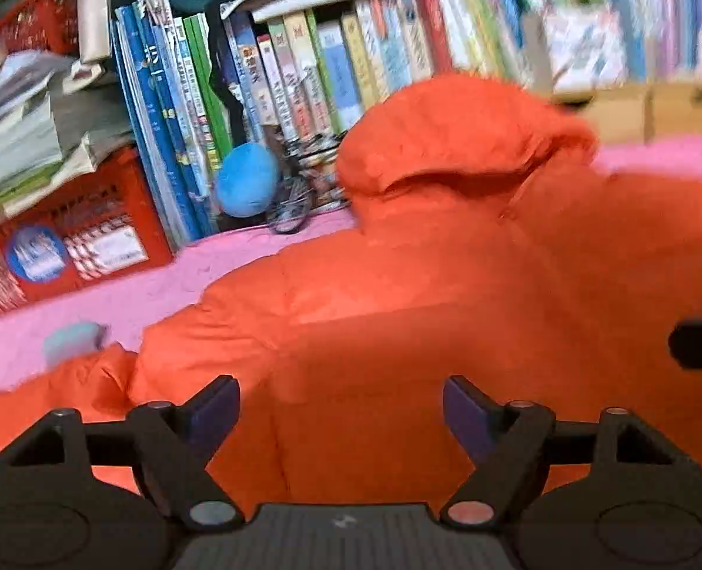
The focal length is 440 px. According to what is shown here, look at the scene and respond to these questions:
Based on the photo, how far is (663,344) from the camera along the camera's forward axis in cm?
17.7

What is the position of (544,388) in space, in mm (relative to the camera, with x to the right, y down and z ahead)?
(88, 47, 183)

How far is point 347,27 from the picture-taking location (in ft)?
1.361

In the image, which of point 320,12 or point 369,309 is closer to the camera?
point 369,309

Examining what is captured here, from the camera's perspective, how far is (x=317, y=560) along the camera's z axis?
0.164 ft

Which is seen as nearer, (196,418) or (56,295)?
(196,418)

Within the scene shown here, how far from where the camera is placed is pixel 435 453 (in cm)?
17.7

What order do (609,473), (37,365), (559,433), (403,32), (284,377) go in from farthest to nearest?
1. (403,32)
2. (37,365)
3. (284,377)
4. (559,433)
5. (609,473)

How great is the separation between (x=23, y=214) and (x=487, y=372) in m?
0.539

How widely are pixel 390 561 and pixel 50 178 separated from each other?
1.455 ft

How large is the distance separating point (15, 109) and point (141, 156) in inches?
6.56

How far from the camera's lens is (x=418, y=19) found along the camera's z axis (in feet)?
1.360

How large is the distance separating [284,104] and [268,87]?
25mm

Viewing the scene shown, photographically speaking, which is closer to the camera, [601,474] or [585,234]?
[601,474]

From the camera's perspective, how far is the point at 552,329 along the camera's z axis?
20.5 cm

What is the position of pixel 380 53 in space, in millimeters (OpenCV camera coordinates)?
(33, -253, 434)

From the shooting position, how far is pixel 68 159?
35.0cm

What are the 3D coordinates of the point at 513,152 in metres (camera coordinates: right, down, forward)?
(0.141, -0.114, 0.351)

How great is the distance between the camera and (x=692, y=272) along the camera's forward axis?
19.7 centimetres

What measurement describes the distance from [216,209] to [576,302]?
0.385 metres

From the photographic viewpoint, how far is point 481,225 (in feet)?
0.907

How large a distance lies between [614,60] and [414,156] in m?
0.301

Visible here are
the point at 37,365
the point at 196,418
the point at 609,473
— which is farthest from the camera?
the point at 37,365
